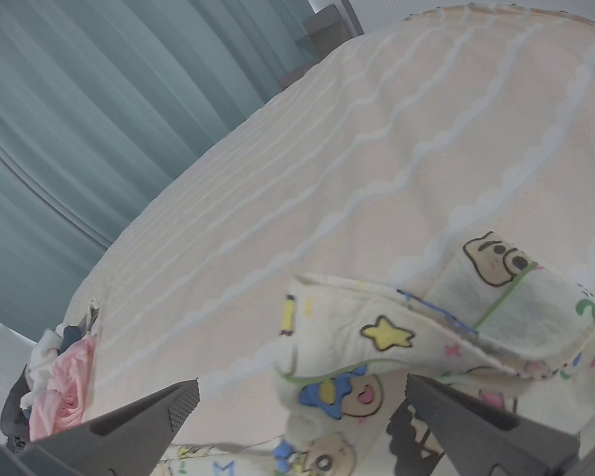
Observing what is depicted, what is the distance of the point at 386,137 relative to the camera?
8.58 inches

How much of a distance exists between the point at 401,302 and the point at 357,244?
0.067 m

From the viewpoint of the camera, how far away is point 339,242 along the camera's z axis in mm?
172

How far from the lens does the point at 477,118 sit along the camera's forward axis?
0.514 feet

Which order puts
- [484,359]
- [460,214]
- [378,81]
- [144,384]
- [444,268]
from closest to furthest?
[484,359] < [444,268] < [460,214] < [144,384] < [378,81]

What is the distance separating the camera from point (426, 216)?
0.473 ft

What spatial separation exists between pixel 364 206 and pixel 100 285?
846 mm

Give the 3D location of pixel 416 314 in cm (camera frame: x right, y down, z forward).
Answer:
(5.6, 3.4, 9.1)

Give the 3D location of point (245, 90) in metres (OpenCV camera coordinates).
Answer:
(-0.261, -0.759, 1.021)

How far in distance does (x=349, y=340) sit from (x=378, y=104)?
0.283 metres

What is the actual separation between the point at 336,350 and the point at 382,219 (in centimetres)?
10.5

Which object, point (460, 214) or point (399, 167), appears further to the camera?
point (399, 167)

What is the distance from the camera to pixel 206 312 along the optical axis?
0.205m

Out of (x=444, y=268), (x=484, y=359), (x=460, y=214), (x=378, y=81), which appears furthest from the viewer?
(x=378, y=81)

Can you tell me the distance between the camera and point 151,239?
494 mm

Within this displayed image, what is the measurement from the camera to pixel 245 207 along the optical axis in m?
0.304

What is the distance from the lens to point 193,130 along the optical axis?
3.361 ft

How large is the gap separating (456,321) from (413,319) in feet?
0.068

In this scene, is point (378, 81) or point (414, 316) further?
point (378, 81)

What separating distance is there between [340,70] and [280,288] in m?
0.425

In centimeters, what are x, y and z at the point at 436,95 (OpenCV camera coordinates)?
(14.9, -16.1, 19.9)

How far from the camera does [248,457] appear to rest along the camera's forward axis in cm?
9.0

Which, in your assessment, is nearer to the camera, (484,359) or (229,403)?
(484,359)
